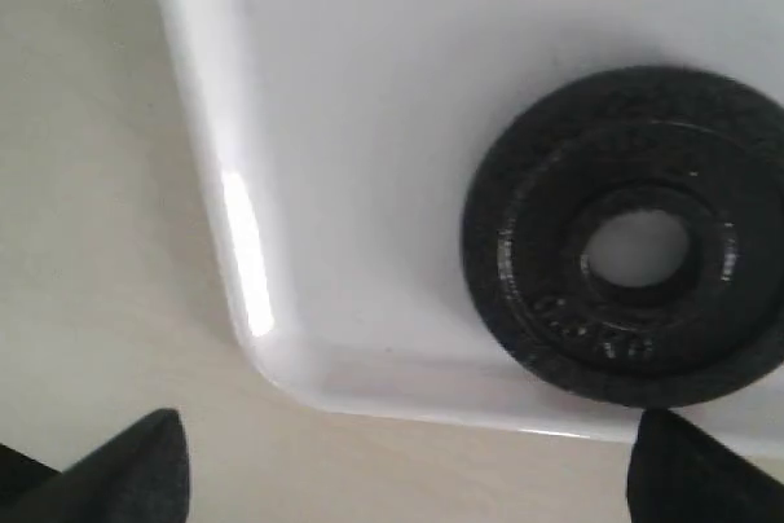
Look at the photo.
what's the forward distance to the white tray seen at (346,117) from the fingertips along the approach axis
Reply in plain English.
The forward distance from the fingertips along the tool axis to the white tray seen at (346,117) is 8.3 cm.
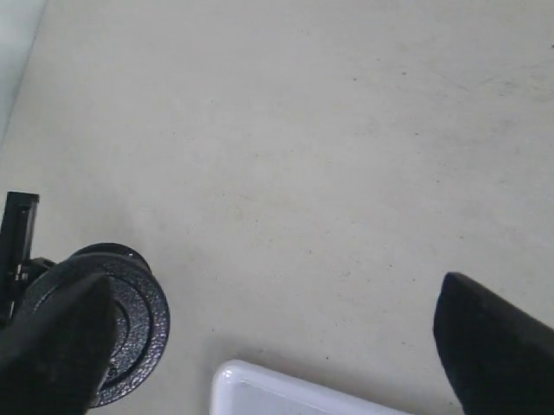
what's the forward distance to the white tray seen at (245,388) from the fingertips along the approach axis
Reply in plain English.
The forward distance from the fingertips along the tool axis to the white tray seen at (245,388) is 18.8 cm.
